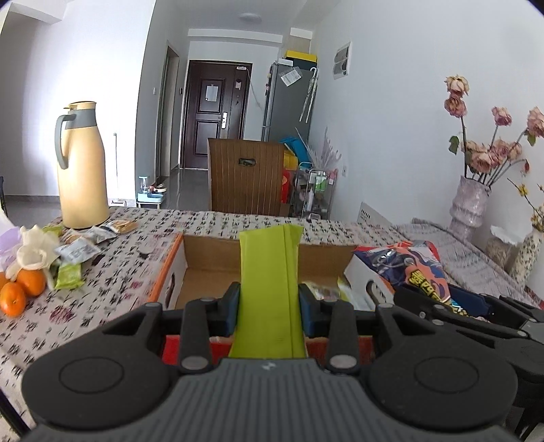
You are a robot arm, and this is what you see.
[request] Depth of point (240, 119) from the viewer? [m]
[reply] ~4.470 m
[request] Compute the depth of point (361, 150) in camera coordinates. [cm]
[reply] ~171.8 cm
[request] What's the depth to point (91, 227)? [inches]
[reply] ~20.9 in
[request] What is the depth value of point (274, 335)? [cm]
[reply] ~11.6 cm
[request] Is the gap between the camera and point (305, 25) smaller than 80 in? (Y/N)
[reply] N
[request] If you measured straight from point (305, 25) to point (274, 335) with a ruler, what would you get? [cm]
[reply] ~397.9 cm
